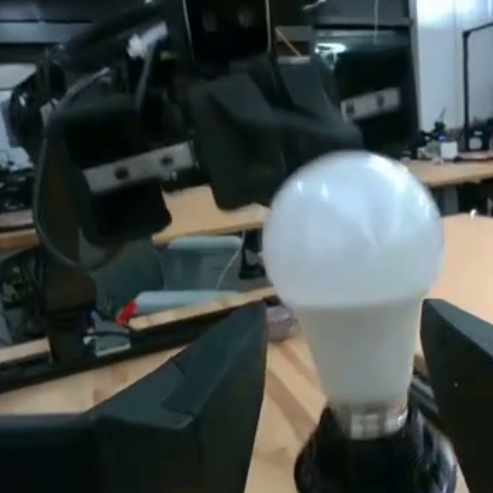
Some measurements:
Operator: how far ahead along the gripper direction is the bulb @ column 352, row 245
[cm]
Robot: 1.9 centimeters
